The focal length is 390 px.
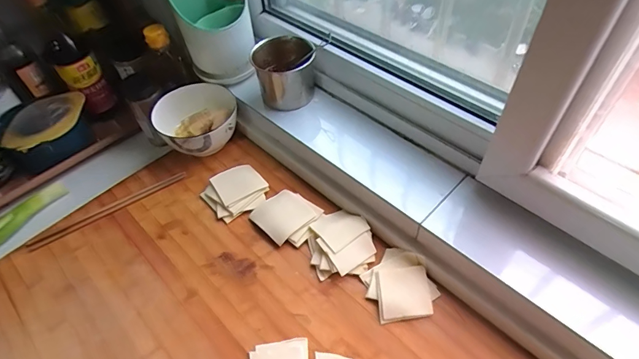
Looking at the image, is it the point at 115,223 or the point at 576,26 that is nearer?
the point at 576,26

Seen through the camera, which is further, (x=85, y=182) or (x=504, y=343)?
(x=85, y=182)

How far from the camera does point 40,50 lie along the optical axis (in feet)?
2.289

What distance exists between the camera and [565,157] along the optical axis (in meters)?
0.468

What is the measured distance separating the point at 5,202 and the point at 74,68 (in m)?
0.233

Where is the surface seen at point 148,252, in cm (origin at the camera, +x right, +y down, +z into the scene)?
(-22.8, 9.8, 52.6)

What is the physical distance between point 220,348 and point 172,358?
0.053m

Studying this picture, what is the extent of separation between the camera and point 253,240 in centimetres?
53.2

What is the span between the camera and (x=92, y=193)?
605 millimetres

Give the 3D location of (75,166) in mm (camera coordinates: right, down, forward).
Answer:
(-397, -22, 640)

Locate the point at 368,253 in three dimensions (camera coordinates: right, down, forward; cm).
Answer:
(6.2, 9.4, 49.7)

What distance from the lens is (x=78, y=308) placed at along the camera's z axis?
0.486 metres

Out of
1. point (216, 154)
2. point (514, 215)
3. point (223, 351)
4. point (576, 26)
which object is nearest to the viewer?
point (576, 26)

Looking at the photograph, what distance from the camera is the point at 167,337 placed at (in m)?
0.455

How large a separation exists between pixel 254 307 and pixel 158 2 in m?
0.659

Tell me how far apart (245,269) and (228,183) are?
0.135m

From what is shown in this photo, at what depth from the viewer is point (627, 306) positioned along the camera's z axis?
489 millimetres

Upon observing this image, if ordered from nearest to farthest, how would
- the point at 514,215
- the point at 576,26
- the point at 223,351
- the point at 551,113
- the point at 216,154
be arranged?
the point at 576,26, the point at 551,113, the point at 223,351, the point at 514,215, the point at 216,154

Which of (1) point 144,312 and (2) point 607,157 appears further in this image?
(2) point 607,157

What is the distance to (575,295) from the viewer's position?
785 mm

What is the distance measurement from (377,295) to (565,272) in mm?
267

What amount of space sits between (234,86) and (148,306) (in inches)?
14.26

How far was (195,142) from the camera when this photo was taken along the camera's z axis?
568 millimetres
